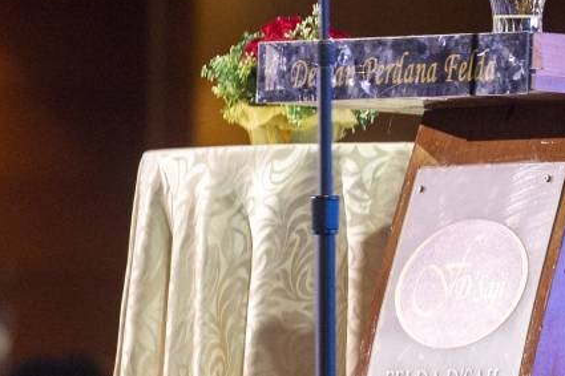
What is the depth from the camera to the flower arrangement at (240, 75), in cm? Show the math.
Edges: (267, 21), (338, 140)
Actual span across the line of sight ≈ 21.6 cm
Span in the image = √((338 - 267)² + (140 - 21)²) = 139 px
Focal length ≈ 7050 px
Distance from the camera = focal length × actual span / span in the image = 7050 × 21.6 / 139 = 1095.5 cm
